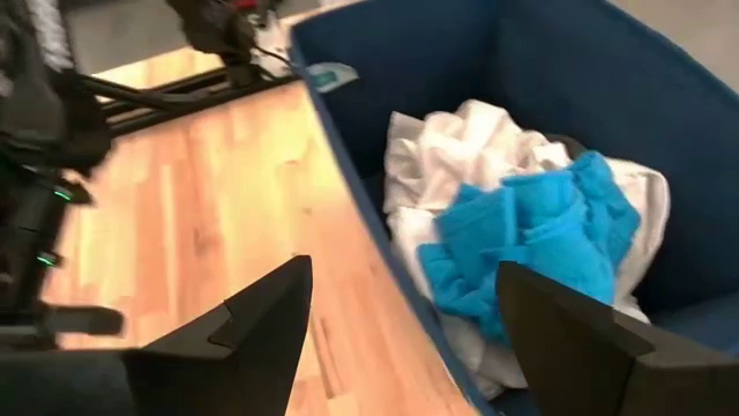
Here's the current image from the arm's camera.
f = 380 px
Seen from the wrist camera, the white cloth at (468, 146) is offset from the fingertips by 9.4cm to the right.
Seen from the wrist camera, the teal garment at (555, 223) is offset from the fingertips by 11.3cm to the right.
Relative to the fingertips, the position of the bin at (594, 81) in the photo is higher.
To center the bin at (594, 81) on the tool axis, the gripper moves 21.4cm to the right and 4.6cm up.
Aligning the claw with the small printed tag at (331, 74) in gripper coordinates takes 5.5cm to the left and 5.2cm up.
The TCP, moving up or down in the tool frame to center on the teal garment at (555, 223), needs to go 4.0cm down.
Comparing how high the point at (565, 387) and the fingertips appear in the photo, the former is lower.
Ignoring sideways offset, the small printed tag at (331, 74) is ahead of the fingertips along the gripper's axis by 34.1cm.
